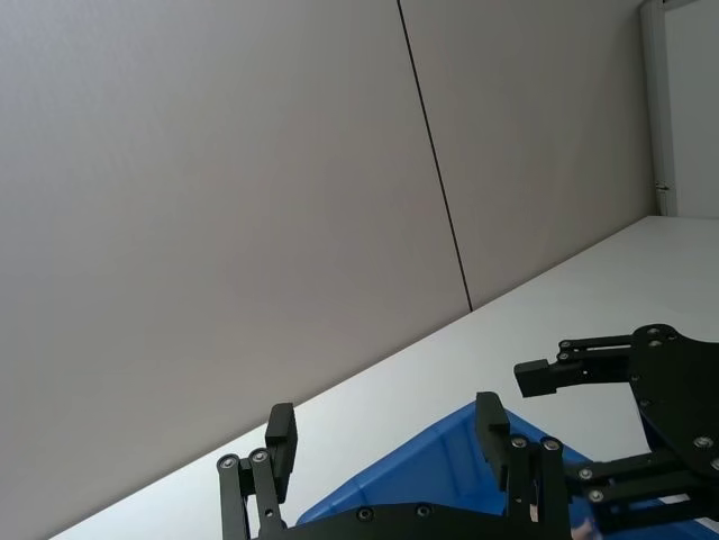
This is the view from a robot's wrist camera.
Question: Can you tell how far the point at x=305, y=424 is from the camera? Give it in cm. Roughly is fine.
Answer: 50

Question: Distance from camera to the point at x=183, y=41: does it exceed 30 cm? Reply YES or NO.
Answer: YES

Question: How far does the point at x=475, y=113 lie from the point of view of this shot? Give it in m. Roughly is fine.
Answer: 0.60

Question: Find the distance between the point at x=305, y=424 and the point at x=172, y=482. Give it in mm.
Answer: 147

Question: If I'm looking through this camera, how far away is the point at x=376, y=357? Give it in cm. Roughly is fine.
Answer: 59

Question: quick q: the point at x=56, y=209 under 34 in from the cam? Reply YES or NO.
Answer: YES

